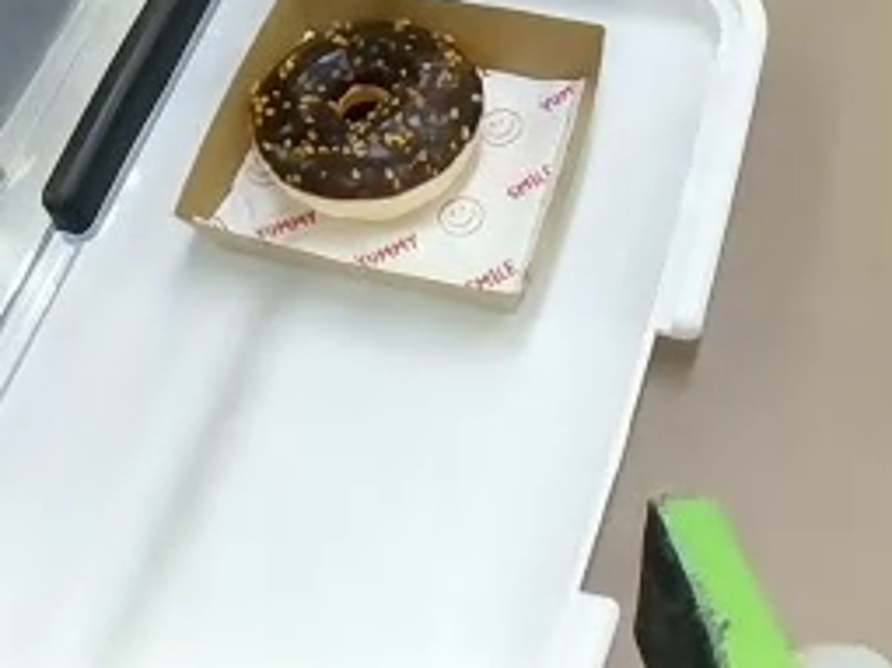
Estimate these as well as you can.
Q1. Measure the width of the chocolate donut at (362, 117) from the image. (Unit: metres)
A1. The chocolate donut at (362, 117) is roughly 0.090 m across.

Q2. distance camera the cardboard box at (519, 43)
(Unit: metres)
A2. The cardboard box at (519, 43) is at a depth of 0.514 m.

